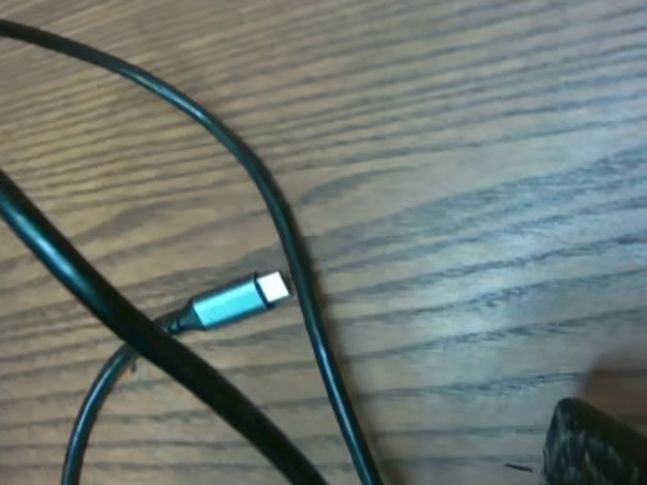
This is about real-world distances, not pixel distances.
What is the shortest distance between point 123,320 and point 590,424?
69 millimetres

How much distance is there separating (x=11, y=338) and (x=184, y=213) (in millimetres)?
85

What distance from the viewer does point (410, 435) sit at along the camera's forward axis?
0.147 m

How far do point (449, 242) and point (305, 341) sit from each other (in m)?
0.047

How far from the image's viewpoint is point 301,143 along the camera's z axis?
0.171 metres

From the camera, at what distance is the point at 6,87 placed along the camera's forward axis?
0.228 m

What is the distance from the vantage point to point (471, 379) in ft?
0.472

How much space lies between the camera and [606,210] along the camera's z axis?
0.453 feet

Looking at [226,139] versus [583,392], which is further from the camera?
[226,139]

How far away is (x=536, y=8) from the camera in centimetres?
15.1

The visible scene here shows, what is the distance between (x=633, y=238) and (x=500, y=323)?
0.112 feet

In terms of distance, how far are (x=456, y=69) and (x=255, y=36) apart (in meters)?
0.066

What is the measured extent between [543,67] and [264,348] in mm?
103

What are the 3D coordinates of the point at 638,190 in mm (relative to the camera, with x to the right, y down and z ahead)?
(70, -12, 136)

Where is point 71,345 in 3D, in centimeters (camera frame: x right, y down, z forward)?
(-8.6, 3.5, 19.3)

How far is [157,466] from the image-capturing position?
0.173m

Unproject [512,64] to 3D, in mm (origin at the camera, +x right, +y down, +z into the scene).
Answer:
(48, -45, 151)

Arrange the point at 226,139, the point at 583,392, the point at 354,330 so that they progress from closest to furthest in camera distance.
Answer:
1. the point at 583,392
2. the point at 354,330
3. the point at 226,139

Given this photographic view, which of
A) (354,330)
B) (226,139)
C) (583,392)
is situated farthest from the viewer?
(226,139)

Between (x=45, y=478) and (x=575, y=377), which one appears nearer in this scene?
(x=575, y=377)

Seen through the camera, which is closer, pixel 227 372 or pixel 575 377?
pixel 575 377

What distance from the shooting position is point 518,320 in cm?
14.2

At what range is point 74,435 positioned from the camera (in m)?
0.182
